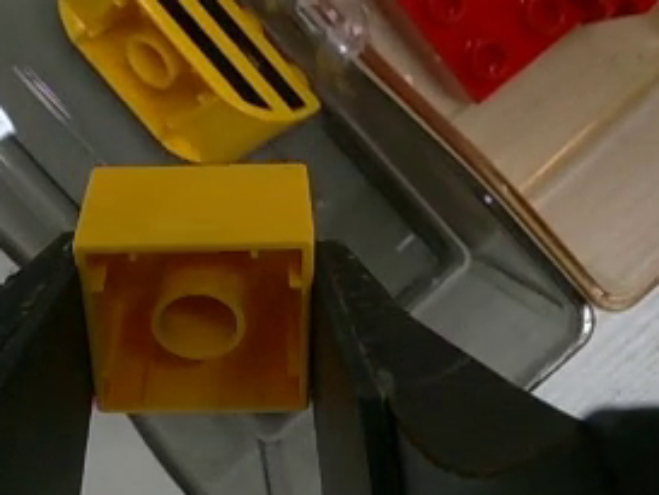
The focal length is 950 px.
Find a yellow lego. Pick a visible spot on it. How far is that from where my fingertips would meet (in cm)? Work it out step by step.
Where the fingertips would meet: pixel (198, 256), depth ≈ 14.9 cm
Yellow lego: pixel (194, 259), depth ≈ 13.2 cm
Forward = object depth - fingertip depth = 13.2 - 14.9 = -1.7 cm
Right of the fingertips ≈ 0.0 cm
Down from the fingertips ≈ -0.1 cm
Distance = sqrt(forward^2 + right^2 + down^2) = sqrt((-1.7)^2 + 0.0^2 + (-0.1)^2) = 1.7 cm
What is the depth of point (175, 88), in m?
0.209
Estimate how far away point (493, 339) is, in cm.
19.4
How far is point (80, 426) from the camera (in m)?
0.128
